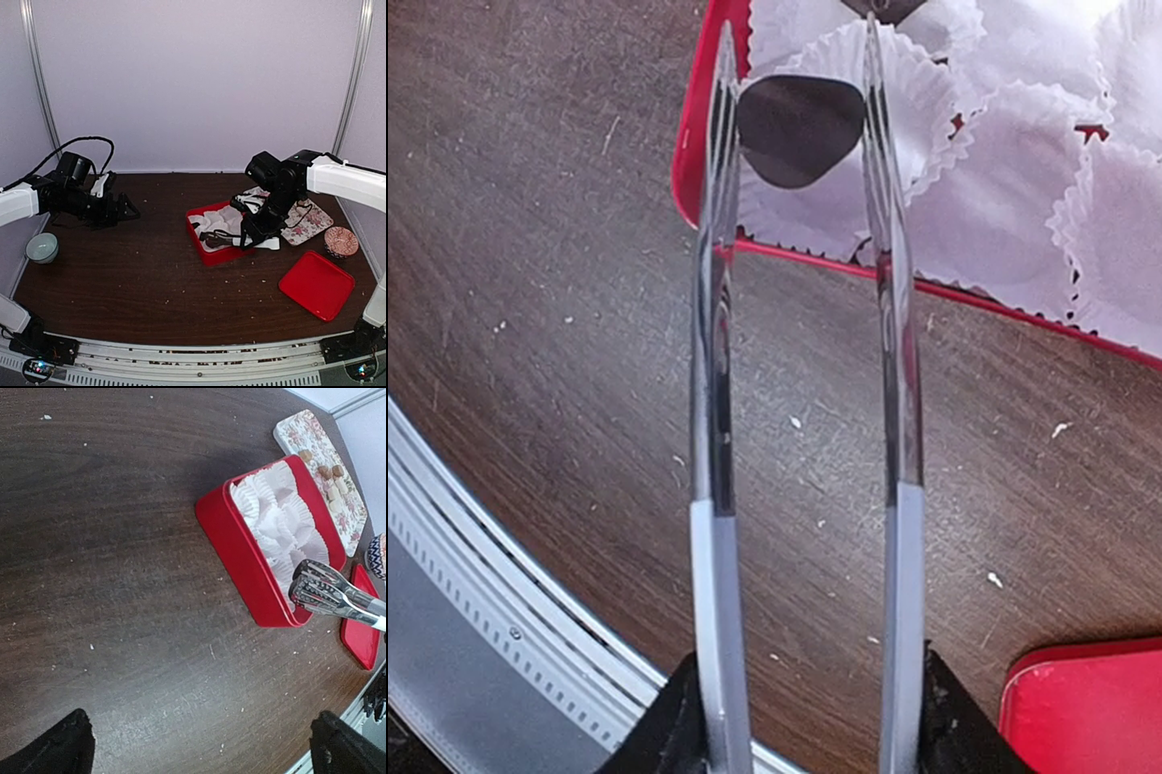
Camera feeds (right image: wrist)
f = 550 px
Measured from the camera, the white paper cup at <909, 97> is 15cm away.
The white paper cup at <909, 97> and the spot at <1087, 434> are 13cm apart.
From where the picture was taken, the spot at <515, 598> is about 33cm away.
The depth of the spot at <1087, 434> exceeds that of the spot at <1067, 225> by 4cm.
Looking through the camera, the spot at <473, 290> is about 27cm away.
Taking depth into account, the spot at <1067, 225> and the spot at <1145, 326> are 4cm apart.
From the lens, the spot at <1145, 326> is about 14cm away.
